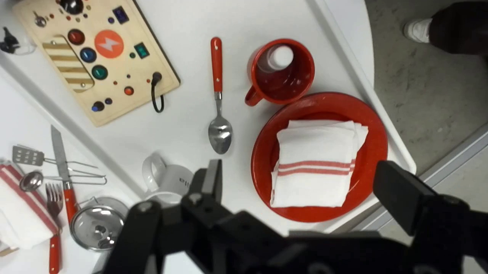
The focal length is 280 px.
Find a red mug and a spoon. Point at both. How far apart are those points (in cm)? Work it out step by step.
Red mug: pixel (282, 91), depth ≈ 44.3 cm
Spoon: pixel (219, 133), depth ≈ 47.7 cm
Gap across the image ≈ 12.2 cm
Depth gap = 47.7 − 44.3 = 3.4 cm
Distance = √(gap across the image² + depth gap²) = √(12.2² + 3.4²) = 12.7 cm
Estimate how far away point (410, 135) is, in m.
1.45
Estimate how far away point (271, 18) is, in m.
0.45
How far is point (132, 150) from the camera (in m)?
0.49
